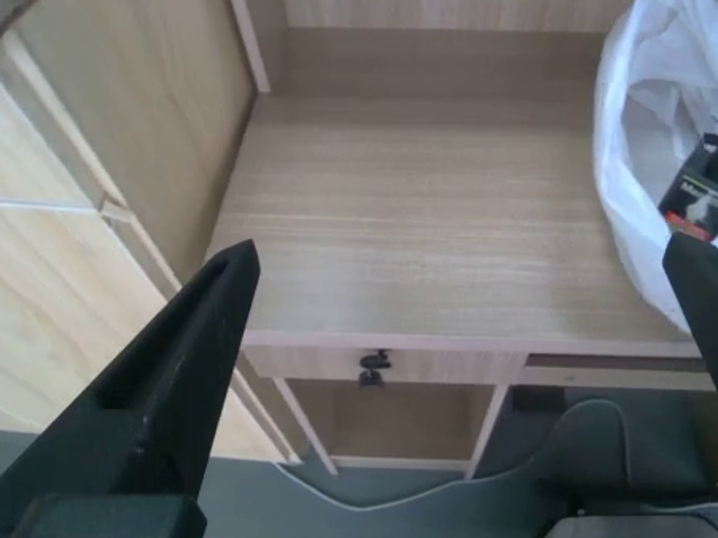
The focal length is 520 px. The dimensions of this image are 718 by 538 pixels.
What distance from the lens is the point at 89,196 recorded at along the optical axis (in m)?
0.41

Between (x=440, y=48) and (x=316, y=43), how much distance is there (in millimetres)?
162

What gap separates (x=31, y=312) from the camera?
0.59 metres

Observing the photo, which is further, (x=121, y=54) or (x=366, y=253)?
(x=366, y=253)

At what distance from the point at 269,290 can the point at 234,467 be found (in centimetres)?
72.7

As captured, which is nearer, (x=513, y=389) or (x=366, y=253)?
(x=366, y=253)

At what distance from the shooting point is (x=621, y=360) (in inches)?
19.77

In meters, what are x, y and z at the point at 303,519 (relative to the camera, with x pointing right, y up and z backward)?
(-0.107, -0.482, -1.025)

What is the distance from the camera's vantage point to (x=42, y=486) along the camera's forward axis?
0.07 metres

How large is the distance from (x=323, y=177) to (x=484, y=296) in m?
0.22

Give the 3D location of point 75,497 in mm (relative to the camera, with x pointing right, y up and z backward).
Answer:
(-35, -29, -70)

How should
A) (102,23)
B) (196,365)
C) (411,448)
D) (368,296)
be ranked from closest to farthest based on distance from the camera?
(196,365), (102,23), (368,296), (411,448)

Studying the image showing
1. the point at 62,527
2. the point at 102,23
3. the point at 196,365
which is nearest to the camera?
the point at 62,527

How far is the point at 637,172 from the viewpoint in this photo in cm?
54.5

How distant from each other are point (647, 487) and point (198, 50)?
1067mm

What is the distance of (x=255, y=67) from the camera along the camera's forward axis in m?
0.63

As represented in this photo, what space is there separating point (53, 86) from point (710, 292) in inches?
14.95

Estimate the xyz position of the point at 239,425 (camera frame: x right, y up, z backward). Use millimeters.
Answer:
(-187, -248, -851)

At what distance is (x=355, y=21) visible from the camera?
715mm

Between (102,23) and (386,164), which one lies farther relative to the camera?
(386,164)

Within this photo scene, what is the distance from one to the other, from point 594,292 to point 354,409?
0.63 metres

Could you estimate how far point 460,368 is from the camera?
0.54 m

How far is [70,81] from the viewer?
0.37 metres
